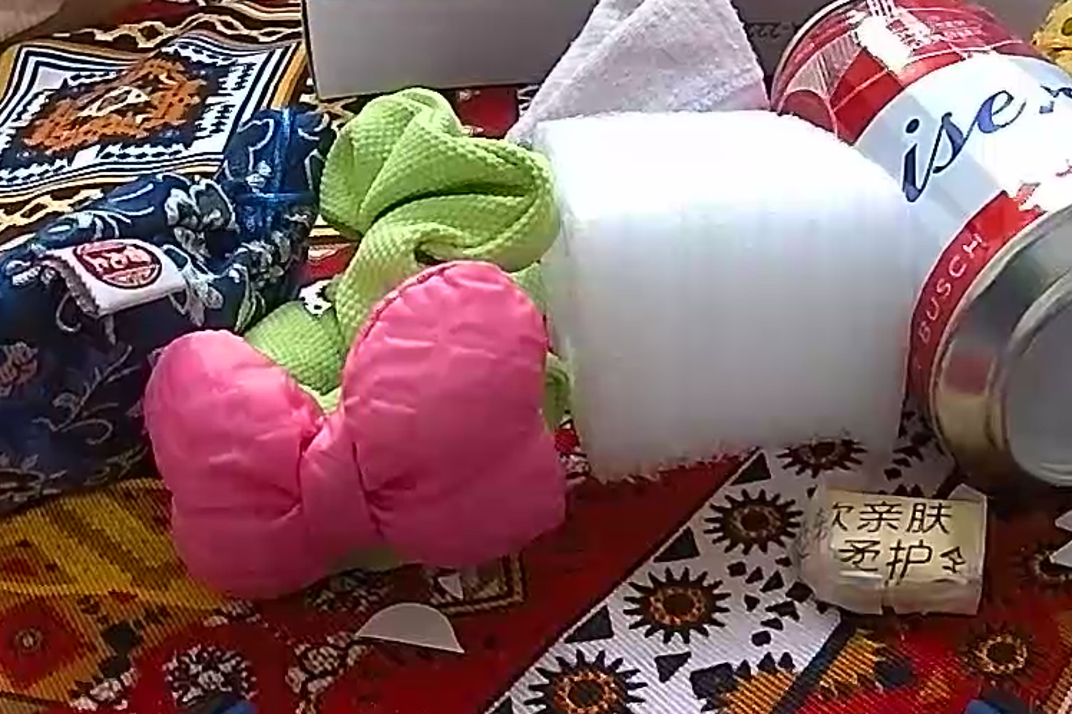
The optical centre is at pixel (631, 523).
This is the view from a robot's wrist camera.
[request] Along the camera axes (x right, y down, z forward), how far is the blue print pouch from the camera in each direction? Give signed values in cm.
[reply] (-7.0, -2.0, 13.6)
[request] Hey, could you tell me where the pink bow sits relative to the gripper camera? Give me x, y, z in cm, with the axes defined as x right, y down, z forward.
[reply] (-3.6, -0.2, 14.7)
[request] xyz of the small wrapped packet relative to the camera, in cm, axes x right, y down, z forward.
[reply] (4.4, 1.6, 16.5)
